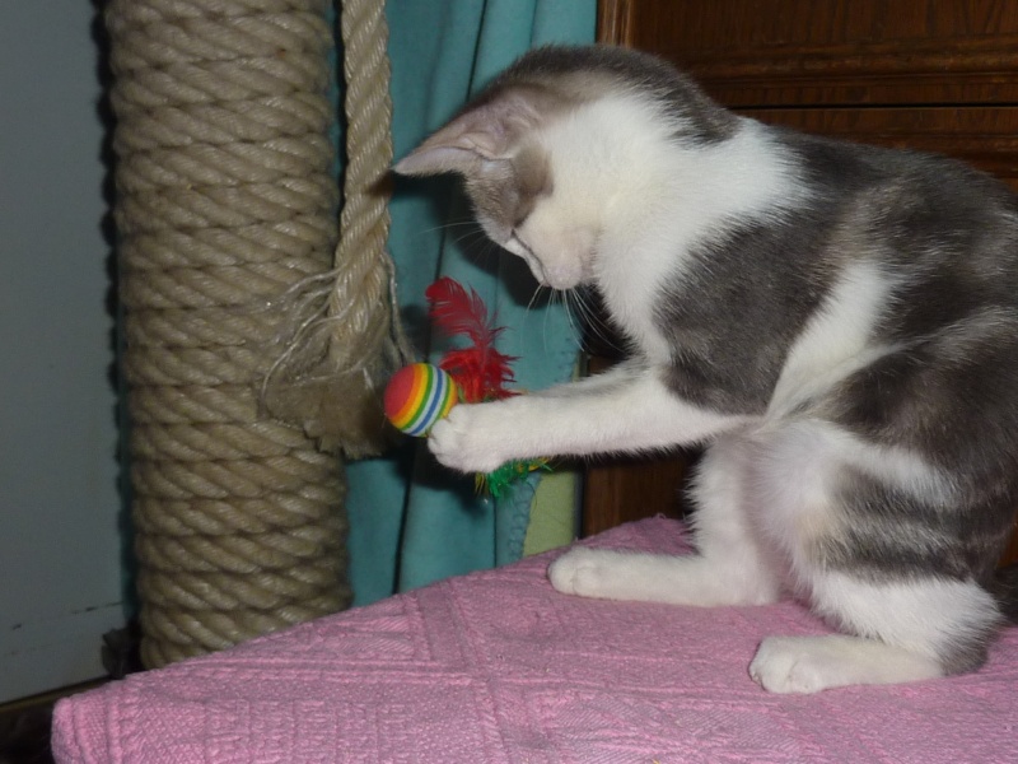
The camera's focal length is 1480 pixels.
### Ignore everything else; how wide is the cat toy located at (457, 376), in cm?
about 6.2 cm

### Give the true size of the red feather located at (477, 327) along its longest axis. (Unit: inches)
about 2.5 in

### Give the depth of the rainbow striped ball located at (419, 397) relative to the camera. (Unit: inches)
about 26.0 in

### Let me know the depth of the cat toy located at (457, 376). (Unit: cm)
about 73.1 cm

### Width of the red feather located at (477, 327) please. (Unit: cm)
about 3.5 cm

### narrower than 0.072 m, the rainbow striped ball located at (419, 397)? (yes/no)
yes

